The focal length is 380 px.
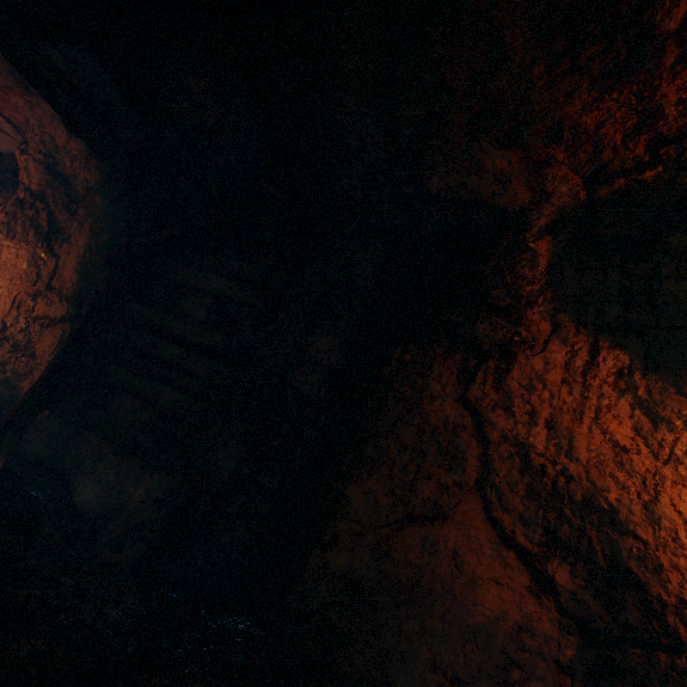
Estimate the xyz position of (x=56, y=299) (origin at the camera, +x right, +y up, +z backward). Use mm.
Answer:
(-4322, 665, -5961)

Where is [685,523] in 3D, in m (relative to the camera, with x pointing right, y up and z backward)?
(2.77, -1.46, -2.98)

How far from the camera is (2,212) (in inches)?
266

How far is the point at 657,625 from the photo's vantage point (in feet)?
9.44

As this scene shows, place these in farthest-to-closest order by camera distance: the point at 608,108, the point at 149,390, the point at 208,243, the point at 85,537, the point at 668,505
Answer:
the point at 208,243
the point at 149,390
the point at 85,537
the point at 668,505
the point at 608,108

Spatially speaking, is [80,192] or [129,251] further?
[80,192]

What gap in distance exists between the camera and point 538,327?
12.9 ft

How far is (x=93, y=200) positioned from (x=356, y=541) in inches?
233

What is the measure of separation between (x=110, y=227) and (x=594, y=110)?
20.0 feet

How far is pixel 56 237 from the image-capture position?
6.30 metres

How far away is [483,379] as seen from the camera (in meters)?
3.88

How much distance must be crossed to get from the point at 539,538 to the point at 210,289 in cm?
447

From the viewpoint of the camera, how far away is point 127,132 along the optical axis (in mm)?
5359

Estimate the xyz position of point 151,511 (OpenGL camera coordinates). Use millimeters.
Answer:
(-1810, -1596, -3676)

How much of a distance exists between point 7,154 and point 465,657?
11158 mm

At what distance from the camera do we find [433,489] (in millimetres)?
3649

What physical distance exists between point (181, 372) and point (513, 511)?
409 cm

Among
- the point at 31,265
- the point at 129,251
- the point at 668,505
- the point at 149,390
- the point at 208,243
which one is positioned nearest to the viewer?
the point at 668,505

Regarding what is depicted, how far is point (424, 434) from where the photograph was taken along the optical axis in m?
3.84

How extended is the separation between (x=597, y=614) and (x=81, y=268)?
7275 millimetres

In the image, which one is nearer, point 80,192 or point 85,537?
point 85,537

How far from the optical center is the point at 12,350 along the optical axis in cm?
592

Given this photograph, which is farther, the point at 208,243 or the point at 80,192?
the point at 80,192
